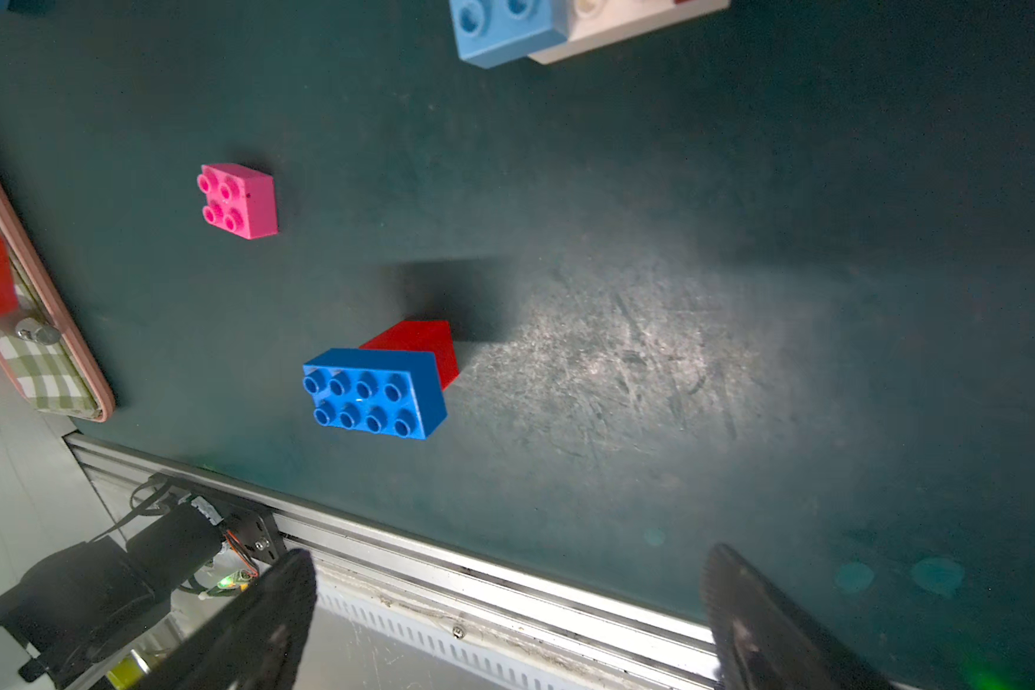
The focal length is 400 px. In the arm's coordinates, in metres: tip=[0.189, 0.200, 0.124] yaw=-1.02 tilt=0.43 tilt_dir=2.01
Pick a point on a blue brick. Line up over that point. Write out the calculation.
Blue brick: at (374, 390)
Spot straight below the gripper: (600, 367)
Gap right in the picture ≈ -0.085 m
Gap up in the picture ≈ -0.002 m
Picture right, in the arm's axes = (cos(yaw), sin(yaw)) = (cos(-1.02), sin(-1.02)) = (0.523, -0.852)
Picture up, in the arm's axes = (-sin(yaw), cos(yaw)) = (0.852, 0.523)
Move = gap right * picture right + gap up * picture up = -0.085 * (0.523, -0.852) + (-0.002) * (0.852, 0.523) = (-0.046, 0.071) m
Goal = tip + move = (0.189, 0.200) + (-0.046, 0.071) = (0.143, 0.271) m
Length of the move = sqrt((-0.046)^2 + 0.071^2) = 0.085 m
Lined up already (within 0.02 m)? 0.085 >= 0.02, so no
